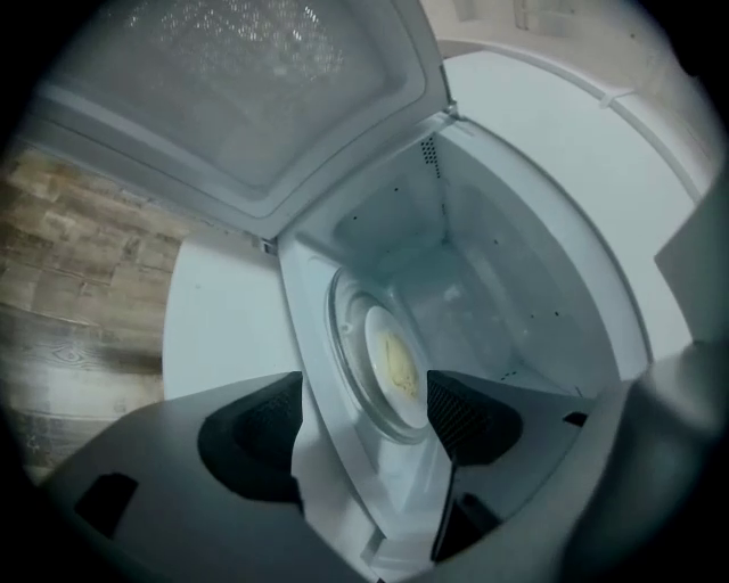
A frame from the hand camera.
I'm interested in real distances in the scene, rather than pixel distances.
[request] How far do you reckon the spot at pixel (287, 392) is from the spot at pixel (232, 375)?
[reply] 61 mm
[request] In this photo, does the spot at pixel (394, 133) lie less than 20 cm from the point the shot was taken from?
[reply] yes
